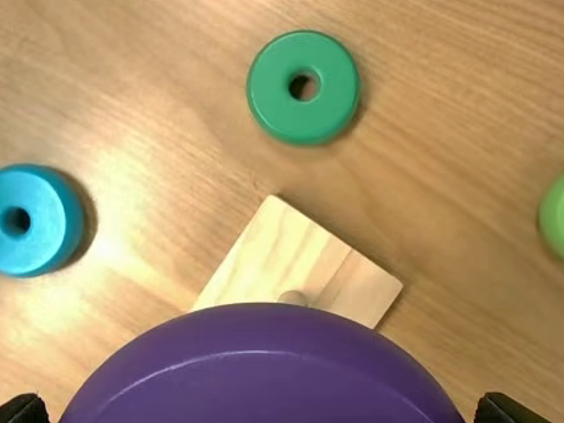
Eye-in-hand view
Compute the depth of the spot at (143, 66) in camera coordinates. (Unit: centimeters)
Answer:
28.5 cm
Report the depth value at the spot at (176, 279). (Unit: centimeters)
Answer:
28.6 cm
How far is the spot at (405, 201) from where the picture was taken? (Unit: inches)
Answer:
11.1 in
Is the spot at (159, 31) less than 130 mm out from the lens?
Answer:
no
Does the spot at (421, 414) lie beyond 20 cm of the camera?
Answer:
no
